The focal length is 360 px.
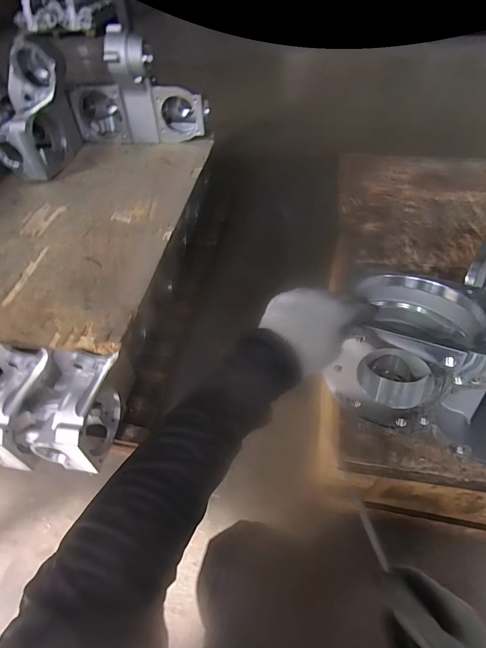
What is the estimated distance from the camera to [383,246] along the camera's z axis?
0.799 m

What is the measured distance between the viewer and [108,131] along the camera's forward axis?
54.22 inches

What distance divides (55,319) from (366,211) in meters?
0.754

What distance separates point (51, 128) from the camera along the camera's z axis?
1.161 metres

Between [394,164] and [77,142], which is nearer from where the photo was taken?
[394,164]

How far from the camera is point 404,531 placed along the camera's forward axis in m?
0.773

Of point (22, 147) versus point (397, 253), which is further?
point (22, 147)

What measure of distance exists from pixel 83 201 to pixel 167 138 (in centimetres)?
43.4

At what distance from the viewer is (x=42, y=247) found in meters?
0.928

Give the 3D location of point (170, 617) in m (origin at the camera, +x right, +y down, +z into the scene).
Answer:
(-0.159, 0.645, 0.798)

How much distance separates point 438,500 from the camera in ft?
2.503

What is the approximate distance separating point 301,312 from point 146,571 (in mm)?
249

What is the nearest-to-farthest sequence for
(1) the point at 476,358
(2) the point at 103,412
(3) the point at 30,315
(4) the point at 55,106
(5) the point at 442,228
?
(1) the point at 476,358 → (3) the point at 30,315 → (5) the point at 442,228 → (2) the point at 103,412 → (4) the point at 55,106

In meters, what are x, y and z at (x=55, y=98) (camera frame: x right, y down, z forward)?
(-0.588, -0.709, 1.139)

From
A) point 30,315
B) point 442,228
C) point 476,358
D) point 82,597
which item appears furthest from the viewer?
point 442,228

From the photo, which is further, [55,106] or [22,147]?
[55,106]

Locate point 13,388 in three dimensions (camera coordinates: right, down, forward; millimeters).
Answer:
(-534, 151, 845)

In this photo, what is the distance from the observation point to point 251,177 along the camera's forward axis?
78.65 inches

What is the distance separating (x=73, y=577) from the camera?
21.0cm

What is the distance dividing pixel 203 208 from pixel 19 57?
0.754 metres

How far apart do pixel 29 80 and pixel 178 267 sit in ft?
2.353

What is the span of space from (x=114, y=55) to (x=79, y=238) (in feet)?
1.951

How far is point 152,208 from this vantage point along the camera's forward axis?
1.019 m
